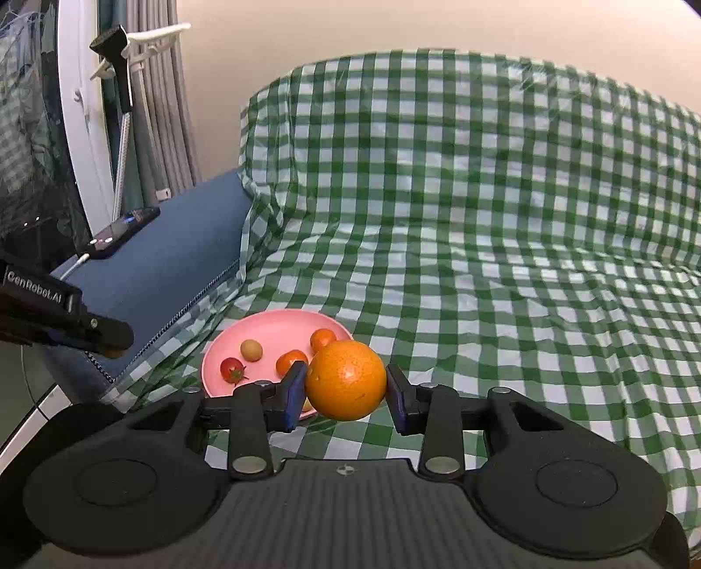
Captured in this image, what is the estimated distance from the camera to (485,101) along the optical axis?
572 mm

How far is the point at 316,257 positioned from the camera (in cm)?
64.8

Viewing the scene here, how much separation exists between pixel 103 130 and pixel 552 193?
127.7 centimetres

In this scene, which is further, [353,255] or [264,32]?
[264,32]

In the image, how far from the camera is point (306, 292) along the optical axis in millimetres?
554

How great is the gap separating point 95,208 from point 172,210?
2.418 feet

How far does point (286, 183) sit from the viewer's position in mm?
688

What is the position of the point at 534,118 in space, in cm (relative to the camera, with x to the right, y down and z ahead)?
(40.6, -37.9, 55.1)

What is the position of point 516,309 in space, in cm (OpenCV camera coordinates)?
(27.2, 2.6, 47.6)

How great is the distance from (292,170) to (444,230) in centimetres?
36.2

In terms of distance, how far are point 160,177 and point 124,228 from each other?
51.5 centimetres

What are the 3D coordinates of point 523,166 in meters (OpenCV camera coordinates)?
(0.384, -0.273, 0.599)

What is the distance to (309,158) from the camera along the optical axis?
0.71m

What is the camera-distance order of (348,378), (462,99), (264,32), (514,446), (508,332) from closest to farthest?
1. (514,446)
2. (348,378)
3. (508,332)
4. (462,99)
5. (264,32)

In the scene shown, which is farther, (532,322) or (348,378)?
(532,322)

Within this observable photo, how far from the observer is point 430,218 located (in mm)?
685

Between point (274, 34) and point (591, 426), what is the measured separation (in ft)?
3.81

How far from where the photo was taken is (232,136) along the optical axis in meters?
0.98

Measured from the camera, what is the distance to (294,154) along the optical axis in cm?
69.9

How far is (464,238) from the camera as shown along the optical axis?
665mm

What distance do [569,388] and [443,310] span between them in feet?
0.76

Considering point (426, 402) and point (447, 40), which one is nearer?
point (426, 402)

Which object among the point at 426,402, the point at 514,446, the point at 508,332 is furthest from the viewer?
the point at 508,332
